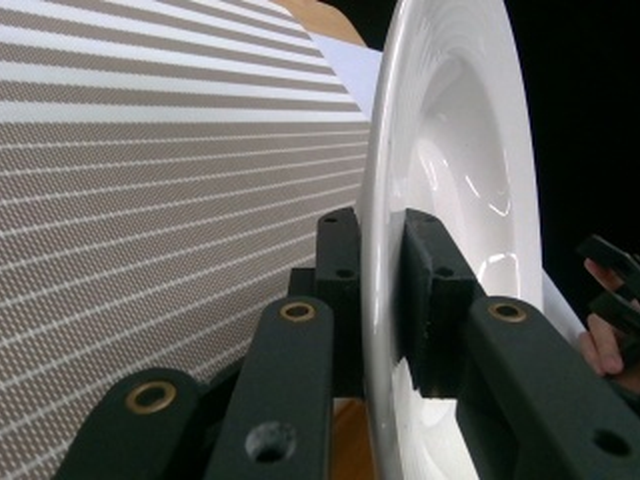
- Given the point at (x=539, y=347) and the point at (x=201, y=45), return the one farther from the camera.
= point at (x=201, y=45)
- Given the point at (x=203, y=227) and the point at (x=427, y=249), return the one farther from the camera.
= point at (x=203, y=227)
- How far is the point at (x=35, y=119) from me, looking through this camera (cm)?
= 19.1
- camera to the point at (x=191, y=345) distance pls
I need it in cm.
= 18.4
- So is the point at (x=519, y=291) further from the camera than 50 cm, would you say? Write 1 for yes and 0 for no.
= 0
